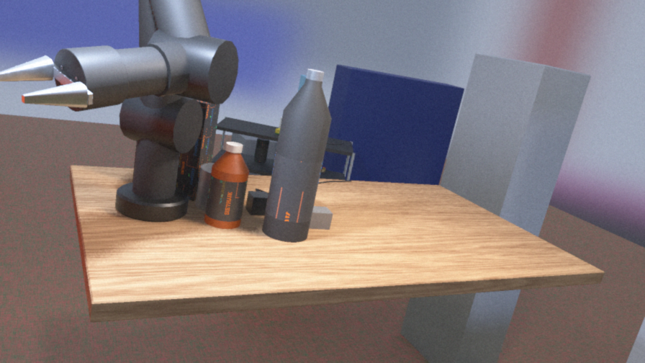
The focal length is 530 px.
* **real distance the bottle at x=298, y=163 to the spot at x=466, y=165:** 138.0 centimetres.
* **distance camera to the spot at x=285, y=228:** 96.4 centimetres.
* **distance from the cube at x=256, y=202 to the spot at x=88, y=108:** 44.2 centimetres.
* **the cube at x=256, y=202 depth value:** 106.4 centimetres.
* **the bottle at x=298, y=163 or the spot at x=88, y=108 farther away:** The bottle at x=298, y=163.
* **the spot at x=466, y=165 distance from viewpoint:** 215.7 centimetres.
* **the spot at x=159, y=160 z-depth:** 93.1 centimetres.
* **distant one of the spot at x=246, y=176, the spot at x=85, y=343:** The spot at x=85, y=343.
